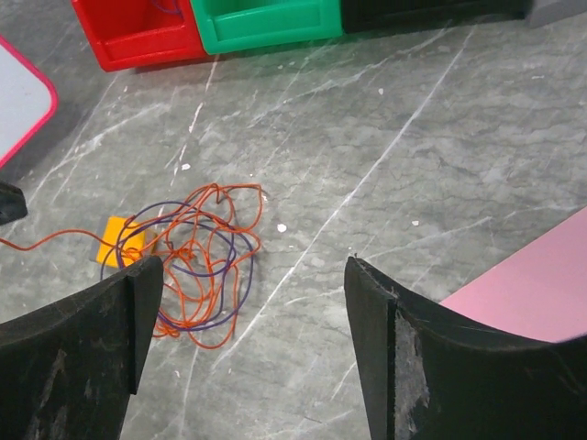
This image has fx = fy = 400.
**Question:** The pink clipboard at 570,286 is fixed. To meet it, should the red bin at 124,29 go farther from the camera or closer to the camera? Reply with one of those two words. Return JSON.
**Answer:** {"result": "closer"}

**Question:** Which horizontal direction does the red bin at 124,29 take toward the pink clipboard at 570,286 in this image, right or left? Return JSON.
**Answer:** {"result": "right"}

**Question:** When the pink clipboard at 570,286 is moved to the green bin at 242,25, is the motion up or down in the image? Return JSON.
**Answer:** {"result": "up"}

**Question:** From the camera's view, compared with the green bin at 242,25, is the red bin at 124,29 right or left? Return JSON.
**Answer:** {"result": "left"}

**Question:** quick one: in the image, would the pink clipboard at 570,286 go down or up to get to the red bin at 124,29? Return JSON.
**Answer:** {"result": "up"}

